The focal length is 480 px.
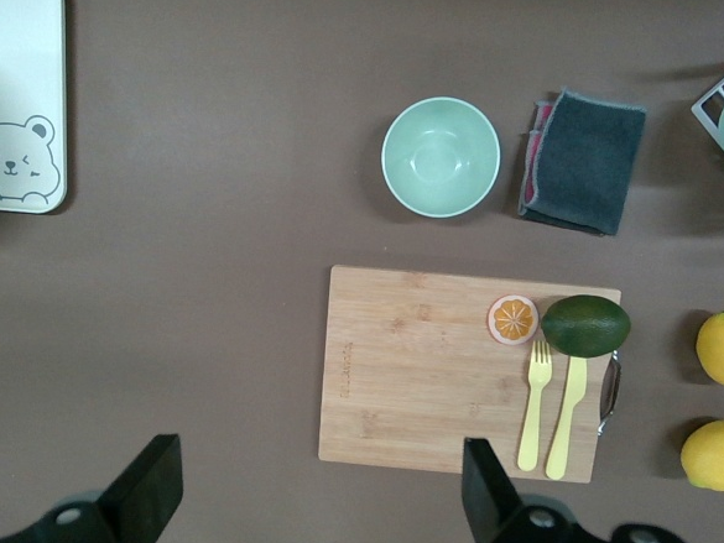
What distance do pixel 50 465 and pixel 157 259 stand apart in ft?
1.02

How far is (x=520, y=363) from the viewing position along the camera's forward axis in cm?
55.5

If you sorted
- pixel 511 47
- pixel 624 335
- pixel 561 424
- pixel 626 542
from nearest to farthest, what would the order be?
pixel 626 542 < pixel 624 335 < pixel 511 47 < pixel 561 424

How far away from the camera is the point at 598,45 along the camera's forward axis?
1.717 ft

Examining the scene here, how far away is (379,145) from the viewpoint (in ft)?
1.79

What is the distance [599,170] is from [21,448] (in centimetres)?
77.9

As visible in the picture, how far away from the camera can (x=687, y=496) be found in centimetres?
57.9

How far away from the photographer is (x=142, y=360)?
1.920ft

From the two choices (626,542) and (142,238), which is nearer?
(626,542)

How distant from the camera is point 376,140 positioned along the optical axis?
544 millimetres

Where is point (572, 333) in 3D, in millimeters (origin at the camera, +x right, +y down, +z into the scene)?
(218, 64, 496)

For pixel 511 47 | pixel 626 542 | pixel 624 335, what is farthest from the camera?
pixel 511 47

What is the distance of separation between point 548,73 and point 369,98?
0.655 ft

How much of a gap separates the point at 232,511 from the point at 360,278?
1.134 ft

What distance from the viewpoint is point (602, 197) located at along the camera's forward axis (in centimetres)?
52.3

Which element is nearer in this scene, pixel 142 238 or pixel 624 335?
pixel 624 335

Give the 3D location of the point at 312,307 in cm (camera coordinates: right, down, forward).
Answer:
(-5.9, 4.3, 56.9)

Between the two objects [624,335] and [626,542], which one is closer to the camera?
[626,542]

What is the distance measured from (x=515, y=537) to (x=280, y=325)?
493 mm

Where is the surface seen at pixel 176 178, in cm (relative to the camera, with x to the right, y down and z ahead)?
(-21.7, -10.8, 55.7)

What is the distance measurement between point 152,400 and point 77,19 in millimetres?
456

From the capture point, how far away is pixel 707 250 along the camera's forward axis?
0.54 metres

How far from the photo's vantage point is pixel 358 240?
0.56 m
